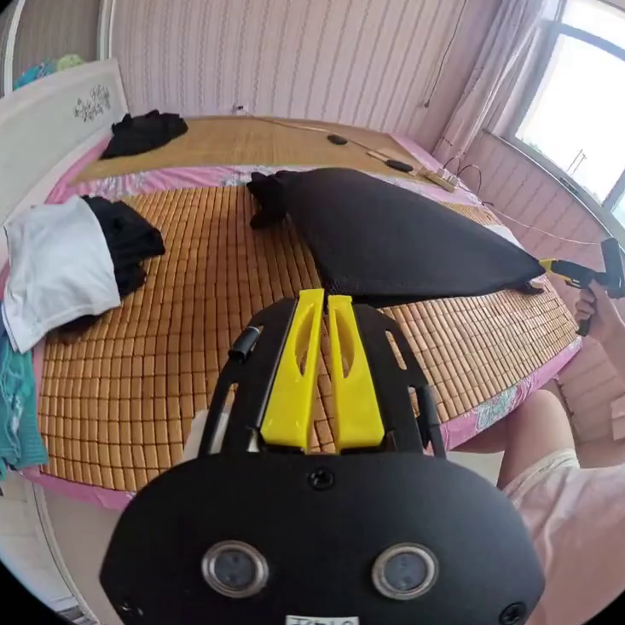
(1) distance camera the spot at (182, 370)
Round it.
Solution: Approx. 39 centimeters.
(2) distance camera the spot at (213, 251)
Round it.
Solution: Approx. 56 centimeters.
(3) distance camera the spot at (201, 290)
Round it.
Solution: Approx. 49 centimeters.
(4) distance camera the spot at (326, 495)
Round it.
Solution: Approx. 5 centimeters.
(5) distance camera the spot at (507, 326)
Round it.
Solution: Approx. 59 centimeters.
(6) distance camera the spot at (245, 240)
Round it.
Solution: Approx. 60 centimeters.
